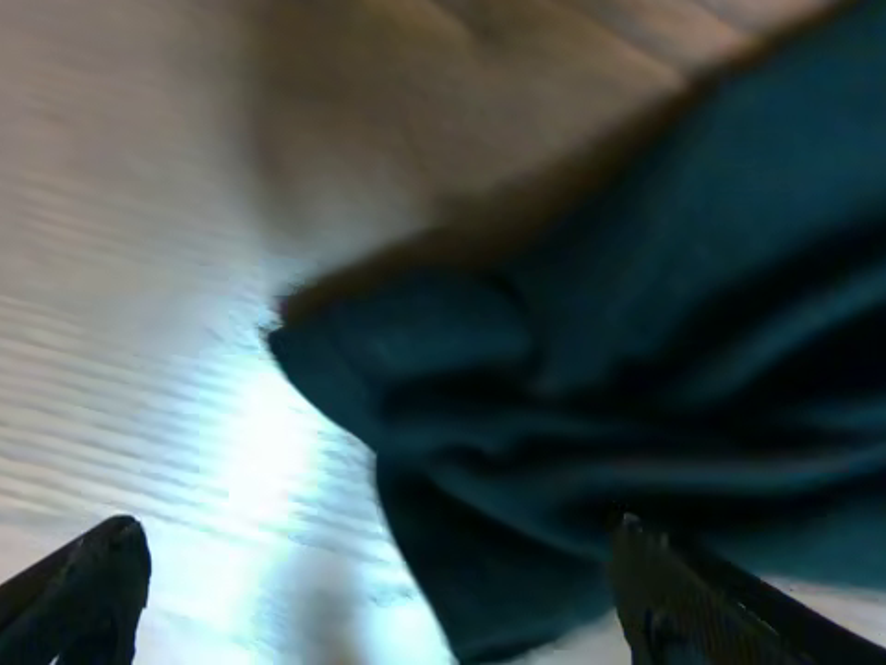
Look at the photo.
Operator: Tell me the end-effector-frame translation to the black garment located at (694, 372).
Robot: right: 10.8 cm, down: 3.0 cm and forward: 10.7 cm
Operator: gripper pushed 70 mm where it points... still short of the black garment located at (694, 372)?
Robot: yes
